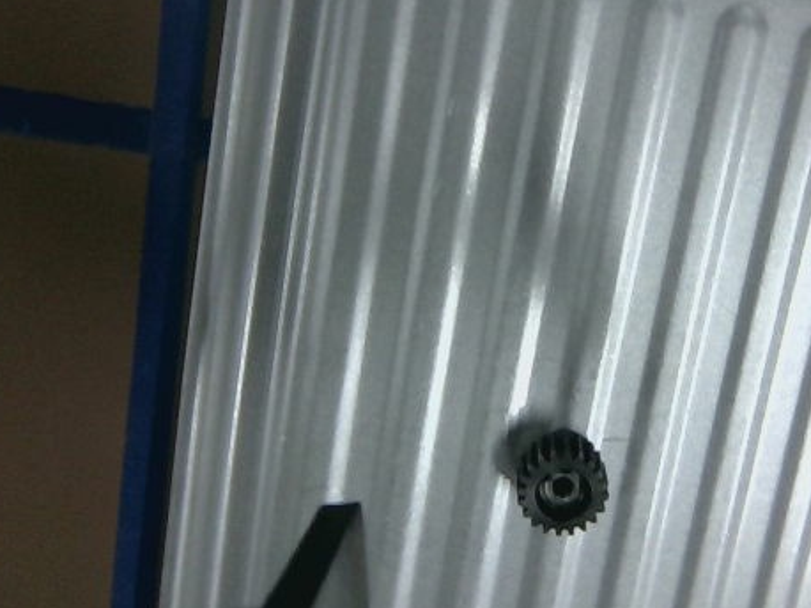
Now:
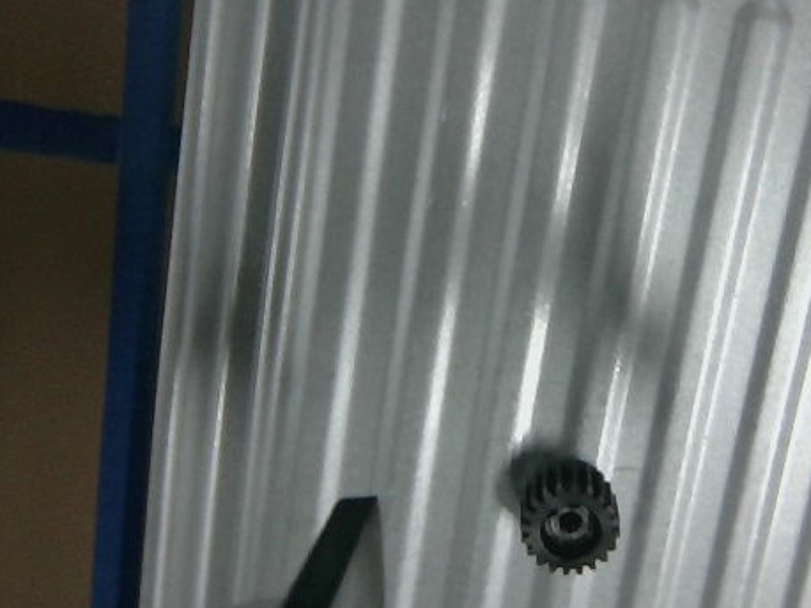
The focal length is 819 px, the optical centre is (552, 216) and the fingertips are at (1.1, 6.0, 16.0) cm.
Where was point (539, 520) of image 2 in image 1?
[534, 484]
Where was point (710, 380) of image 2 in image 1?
[692, 357]
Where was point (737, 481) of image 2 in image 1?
[716, 451]
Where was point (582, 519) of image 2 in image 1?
[574, 483]
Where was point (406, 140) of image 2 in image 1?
[416, 133]
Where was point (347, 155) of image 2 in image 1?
[362, 145]
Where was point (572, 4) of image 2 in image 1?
[569, 10]
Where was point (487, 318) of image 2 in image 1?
[488, 298]
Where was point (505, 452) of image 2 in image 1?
[503, 423]
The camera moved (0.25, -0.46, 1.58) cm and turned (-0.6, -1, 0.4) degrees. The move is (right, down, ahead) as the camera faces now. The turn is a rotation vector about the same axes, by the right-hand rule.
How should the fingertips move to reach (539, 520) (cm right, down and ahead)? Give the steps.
In image 1: (534, 484)
Lens distortion: small
Without the rotation = (534, 484) rotated by (0.6, 1, -0.4) degrees = (550, 475)
Shift in y = 475 − 520 = -45 px
Pixels from centre = 475 − 216 = 259 px
Depth = (focal length × move down − pixels from centre × move ahead) / shift = (819 × (-0.46) − 259 × 1.58) / (-45) = (-376.74 − 409.22) / (-45) = -785.96 / (-45) = 17.5 cm
Right of the camera = (x − centre x) × depth / focal length = (539 − 552) × 17.5 / 819 = -0.3 cm
Down from the camera = (y − centre y) × depth / focal length = (520 − 216) × 17.5 / 819 = 6.5 cm
From the fingertips = (right, down, depth) − fingertips = (-0.3, 6.5, 17.5) − (1.1, 6.0, 16.0) = (-1.4, 0.5, 1.5) cm
Is that point where the fingertips would close? maybe
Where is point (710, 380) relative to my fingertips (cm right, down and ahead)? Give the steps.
In image 1: (692, 357)
Lens distortion: small
Without the rotation = (692, 357) rotated by (0.6, 1, -0.4) degrees = (707, 348)
Shift in y = 348 − 380 = -32 px
Pixels from centre = 348 − 216 = 132 px
Depth = (focal length × move down − pixels from centre × move ahead) / shift = (819 × (-0.46) − 132 × 1.58) / (-32) = (-376.74 − 208.56) / (-32) = -585.3 / (-32) = 18.3 cm
Right of the camera = (x − centre x) × depth / focal length = (710 − 552) × 18.3 / 819 = 3.5 cm
Down from the camera = (y − centre y) × depth / focal length = (380 − 216) × 18.3 / 819 = 3.7 cm
From the fingertips = (right, down, depth) − fingertips = (3.5, 3.7, 18.3) − (1.1, 6.0, 16.0) = (2.4, -2.3, 2.3) cm
Is that point where the fingertips would close? no
